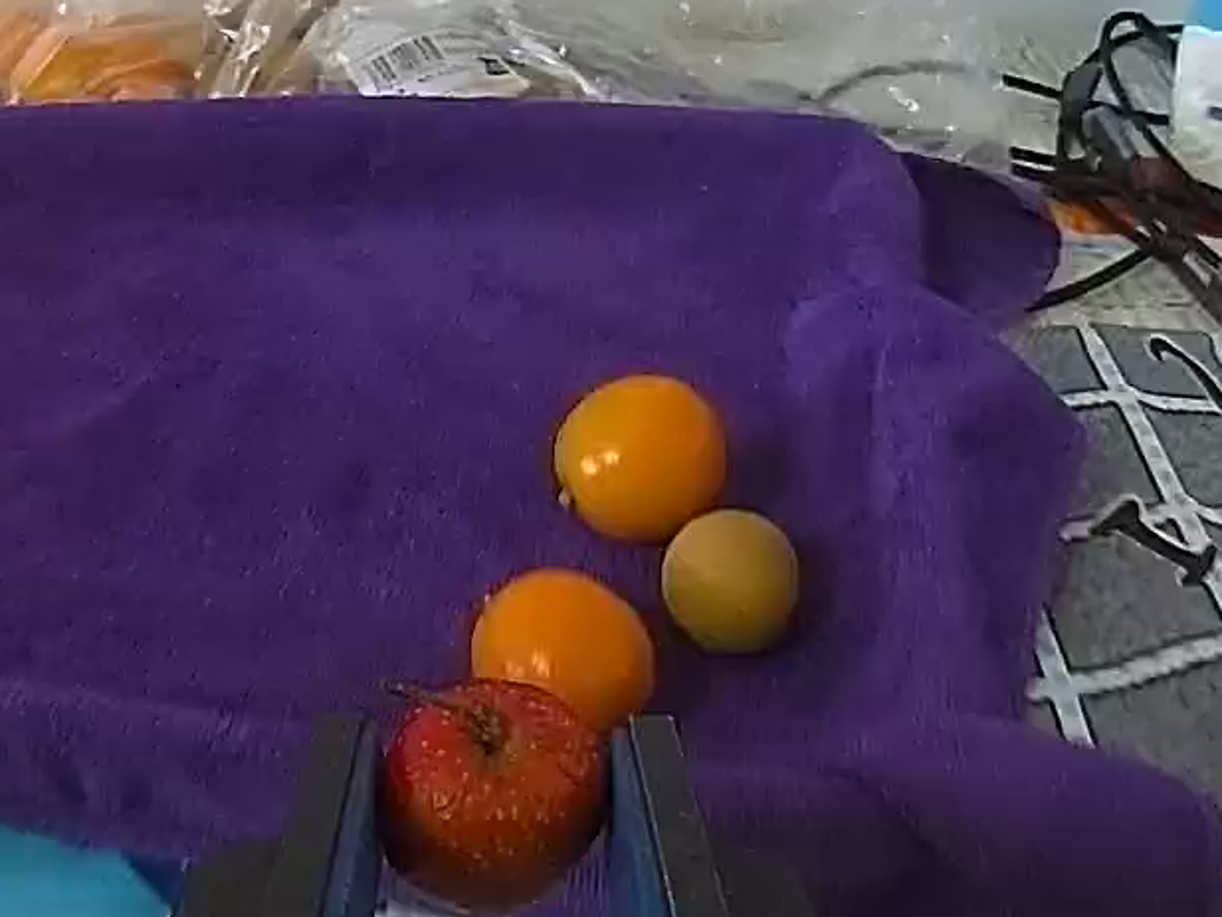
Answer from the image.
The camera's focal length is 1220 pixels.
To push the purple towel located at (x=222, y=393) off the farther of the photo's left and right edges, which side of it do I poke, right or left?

Left

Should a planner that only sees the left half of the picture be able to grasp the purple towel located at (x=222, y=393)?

Yes

